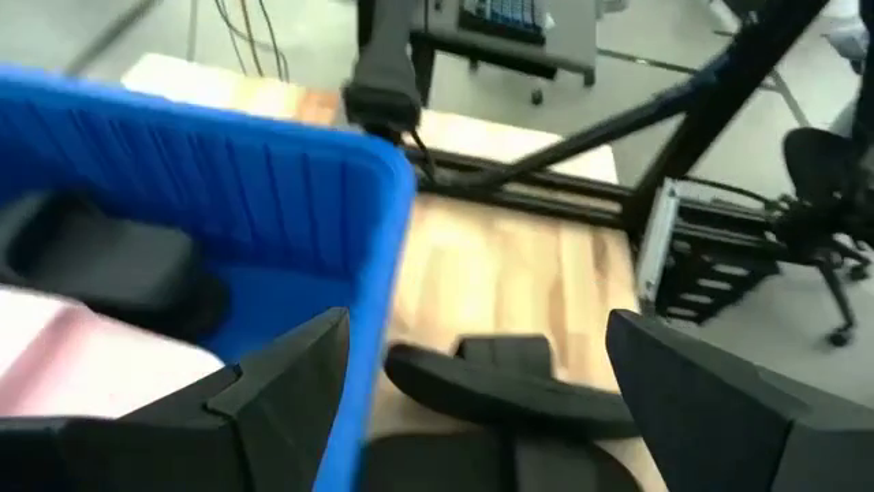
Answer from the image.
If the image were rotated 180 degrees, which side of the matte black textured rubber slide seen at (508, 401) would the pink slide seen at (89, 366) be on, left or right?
right
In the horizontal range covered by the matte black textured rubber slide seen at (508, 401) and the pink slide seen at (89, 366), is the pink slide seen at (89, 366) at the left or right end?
left
